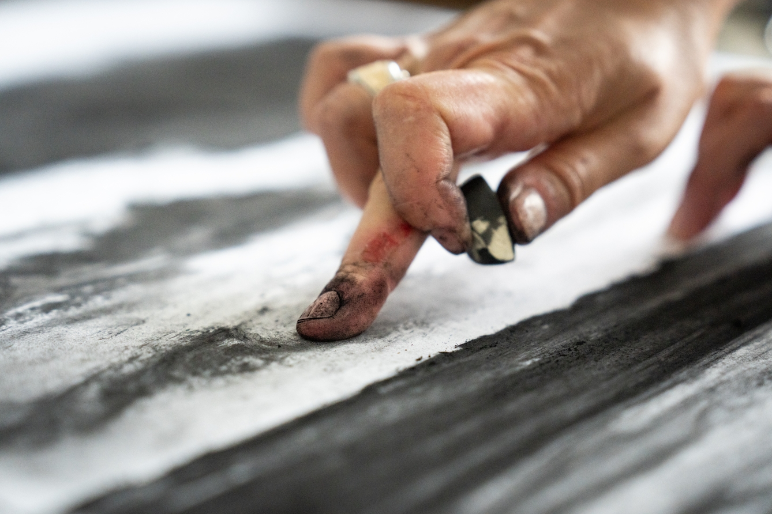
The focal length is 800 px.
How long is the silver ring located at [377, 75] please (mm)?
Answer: 21 mm
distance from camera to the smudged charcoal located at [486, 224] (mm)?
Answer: 223 mm
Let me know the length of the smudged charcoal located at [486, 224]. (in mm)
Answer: 26 mm
